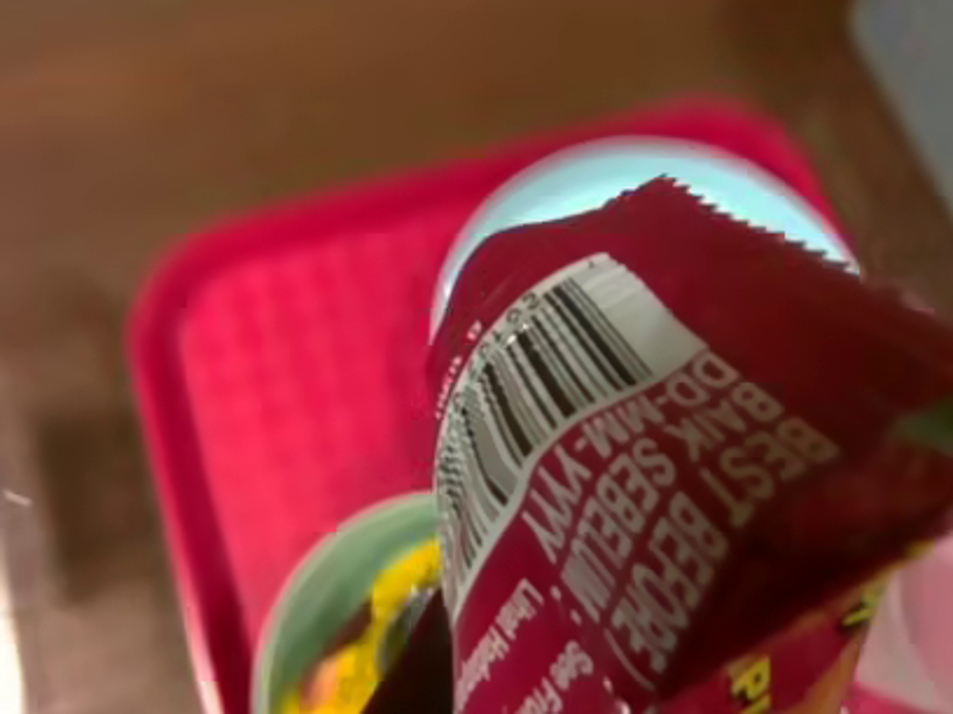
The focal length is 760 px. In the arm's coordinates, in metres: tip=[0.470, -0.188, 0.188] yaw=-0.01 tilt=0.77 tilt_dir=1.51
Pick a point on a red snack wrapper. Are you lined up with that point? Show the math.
Red snack wrapper: pixel (727, 425)
Where the gripper would land if lowered vertically: (479, 624)
Error right in the picture ≈ 0.014 m
Error up in the picture ≈ 0.013 m
Picture right, in the arm's axes = (cos(yaw), sin(yaw)) = (cos(-0.01), sin(-0.01)) = (1.000, -0.010)
Picture up, in the arm's axes = (-sin(yaw), cos(yaw)) = (0.010, 1.000)
Move = error right × picture right + error up × picture up = 0.014 × (1.000, -0.010) + 0.013 × (0.010, 1.000) = (0.014, 0.013) m
Target = tip + move = (0.470, -0.188) + (0.014, 0.013) = (0.484, -0.175) m
Distance to move = √(0.014² + 0.013²) = 0.019 m
Lined up (within 0.02 m)? 0.019 < 0.02, so yes
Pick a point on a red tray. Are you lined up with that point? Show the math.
Red tray: pixel (281, 316)
Where the gripper would land if lowered vertically: (479, 624)
Error right in the picture ≈ -0.073 m
Error up in the picture ≈ 0.114 m
Picture right, in the arm's axes = (cos(yaw), sin(yaw)) = (cos(-0.01), sin(-0.01)) = (1.000, -0.010)
Picture up, in the arm's axes = (-sin(yaw), cos(yaw)) = (0.010, 1.000)
Move = error right × picture right + error up × picture up = -0.073 × (1.000, -0.010) + 0.114 × (0.010, 1.000) = (-0.072, 0.115) m
Target = tip + move = (0.470, -0.188) + (-0.072, 0.115) = (0.398, -0.073) m
Distance to move = √((-0.072)² + 0.115²) = 0.136 m
Lined up (within 0.02 m)? 0.136 ≥ 0.02, so no
